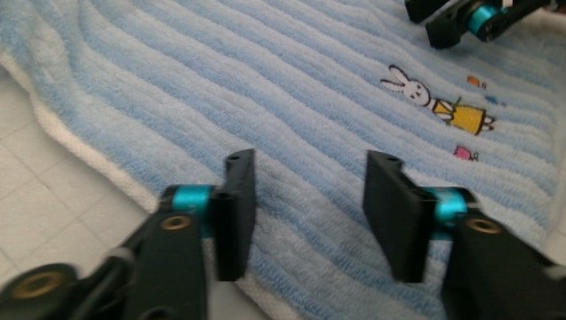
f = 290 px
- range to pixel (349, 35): 7.0 inches.
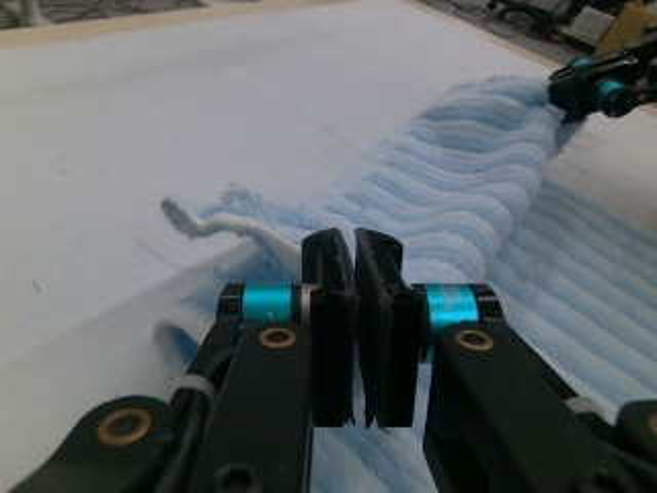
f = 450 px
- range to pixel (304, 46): 15.0 inches.
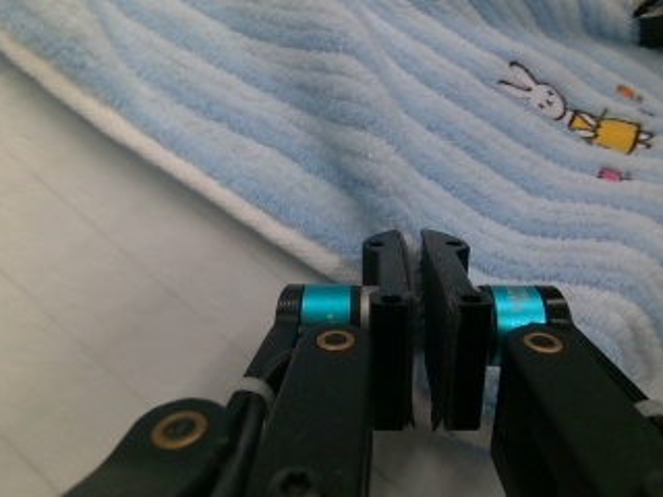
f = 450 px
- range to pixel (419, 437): 3.6 inches.
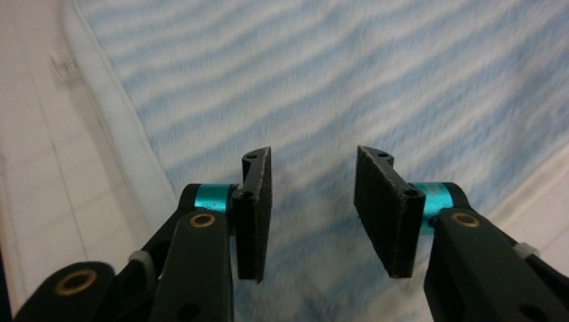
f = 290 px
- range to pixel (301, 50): 6.3 inches.
